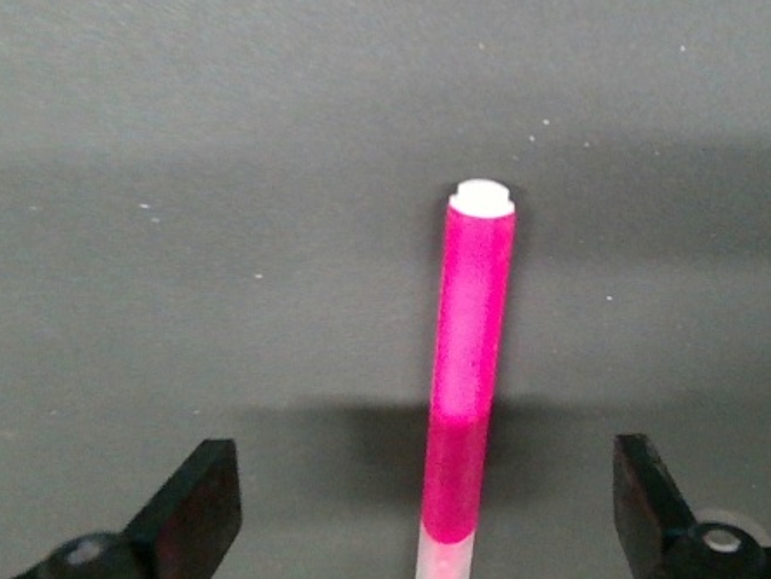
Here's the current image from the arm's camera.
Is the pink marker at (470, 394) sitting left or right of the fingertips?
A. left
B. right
B.
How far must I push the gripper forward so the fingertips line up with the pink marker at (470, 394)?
0.6 centimeters
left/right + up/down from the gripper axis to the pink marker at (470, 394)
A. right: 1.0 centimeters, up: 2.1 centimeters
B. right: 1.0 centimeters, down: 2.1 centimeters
A.
